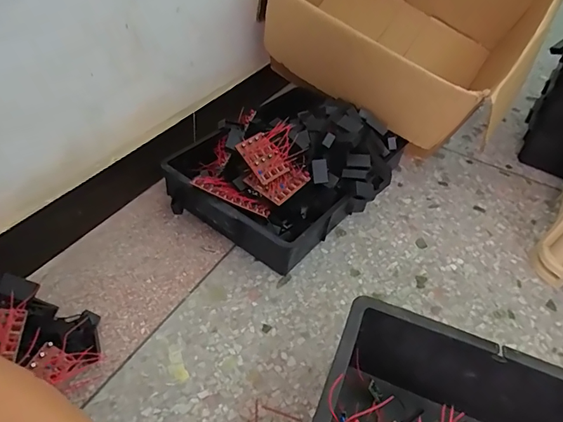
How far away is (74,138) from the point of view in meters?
0.736

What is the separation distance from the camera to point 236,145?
33.11 inches

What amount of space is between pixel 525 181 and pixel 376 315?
0.789 metres

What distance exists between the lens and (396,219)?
38.61 inches

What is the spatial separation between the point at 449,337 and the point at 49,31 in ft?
2.204

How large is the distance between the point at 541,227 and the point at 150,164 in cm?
90.1

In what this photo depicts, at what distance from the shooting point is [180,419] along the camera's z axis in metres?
0.615

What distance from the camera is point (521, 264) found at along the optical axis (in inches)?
35.89

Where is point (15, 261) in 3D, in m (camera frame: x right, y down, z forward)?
(-0.444, 0.085, 0.710)

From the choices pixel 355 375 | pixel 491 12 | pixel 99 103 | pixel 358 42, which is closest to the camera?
pixel 355 375

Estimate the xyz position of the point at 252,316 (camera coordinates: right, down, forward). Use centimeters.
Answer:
(-5.1, 18.5, 75.0)

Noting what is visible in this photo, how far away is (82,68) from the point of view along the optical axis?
701mm

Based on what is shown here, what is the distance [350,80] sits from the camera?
976 mm

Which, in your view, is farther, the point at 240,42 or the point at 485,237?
the point at 240,42

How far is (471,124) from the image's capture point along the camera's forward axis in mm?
1307

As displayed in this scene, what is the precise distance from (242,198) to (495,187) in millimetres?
683

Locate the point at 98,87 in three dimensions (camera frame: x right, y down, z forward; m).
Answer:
(-0.326, -0.220, 0.755)

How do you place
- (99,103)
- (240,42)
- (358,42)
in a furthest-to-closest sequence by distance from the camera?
(240,42) → (358,42) → (99,103)

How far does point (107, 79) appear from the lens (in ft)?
2.673

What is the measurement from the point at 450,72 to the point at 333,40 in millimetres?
460

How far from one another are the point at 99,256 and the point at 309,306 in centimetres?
40.1

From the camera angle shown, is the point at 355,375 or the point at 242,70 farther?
the point at 242,70

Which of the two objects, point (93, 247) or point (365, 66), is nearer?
point (93, 247)
